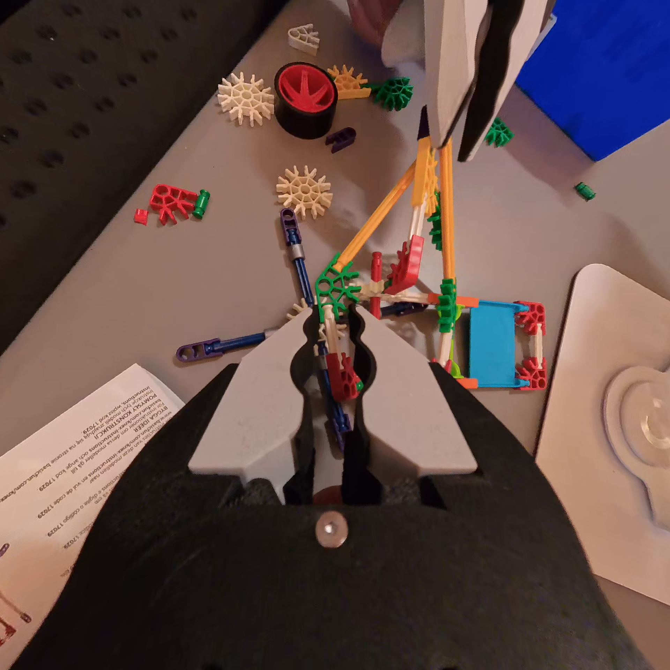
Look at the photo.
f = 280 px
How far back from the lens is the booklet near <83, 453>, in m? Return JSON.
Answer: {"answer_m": 0.127}
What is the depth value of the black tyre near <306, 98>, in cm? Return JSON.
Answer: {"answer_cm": 19.9}
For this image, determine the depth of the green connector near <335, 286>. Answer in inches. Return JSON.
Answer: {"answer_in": 5.9}
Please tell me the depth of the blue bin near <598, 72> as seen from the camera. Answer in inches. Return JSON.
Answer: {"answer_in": 8.6}
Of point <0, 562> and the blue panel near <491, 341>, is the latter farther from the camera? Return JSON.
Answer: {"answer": true}
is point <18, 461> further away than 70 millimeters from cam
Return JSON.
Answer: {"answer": true}
